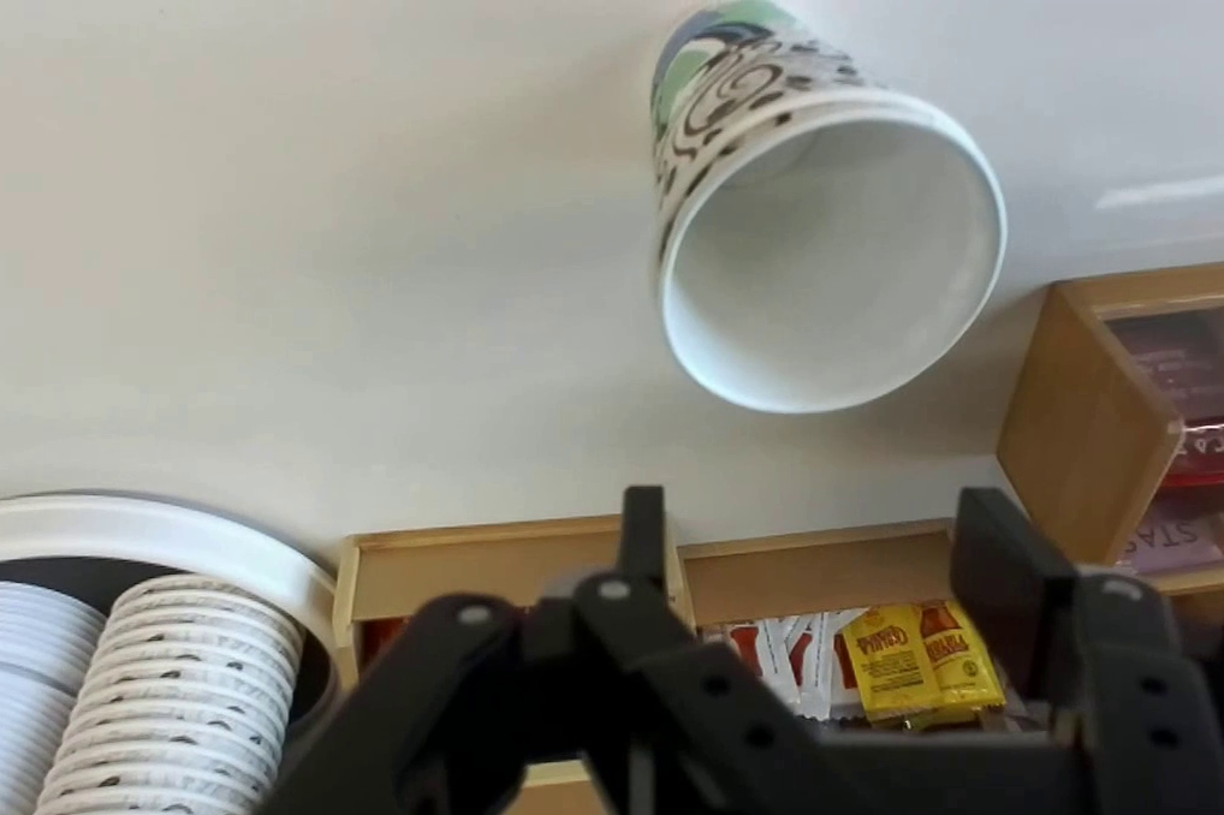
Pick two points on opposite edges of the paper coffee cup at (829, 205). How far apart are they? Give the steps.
Physical size ~ 8.1 cm
Opposite edges: (661, 208), (1002, 202)
Apparent size = sqrt((1002 - 661)**2 + (208 - 202)**2) = 341 px
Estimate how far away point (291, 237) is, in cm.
32.4
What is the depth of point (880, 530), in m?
0.495
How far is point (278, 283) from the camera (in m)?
0.338
